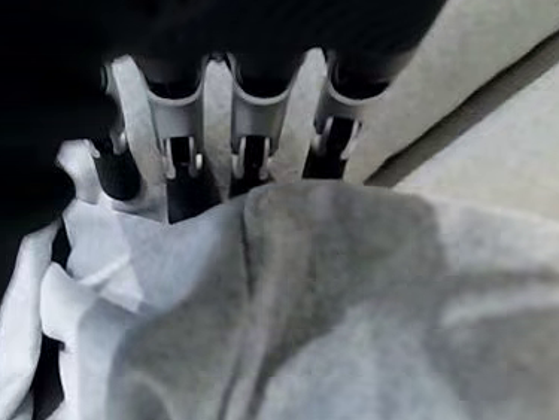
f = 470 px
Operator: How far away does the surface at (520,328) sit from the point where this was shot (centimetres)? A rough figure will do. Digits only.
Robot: 11
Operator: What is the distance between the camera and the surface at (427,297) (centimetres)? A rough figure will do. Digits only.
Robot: 12
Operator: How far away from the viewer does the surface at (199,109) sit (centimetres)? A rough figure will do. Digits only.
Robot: 14
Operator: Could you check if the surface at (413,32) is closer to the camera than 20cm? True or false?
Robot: True.
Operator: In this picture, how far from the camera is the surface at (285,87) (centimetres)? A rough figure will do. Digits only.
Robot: 13
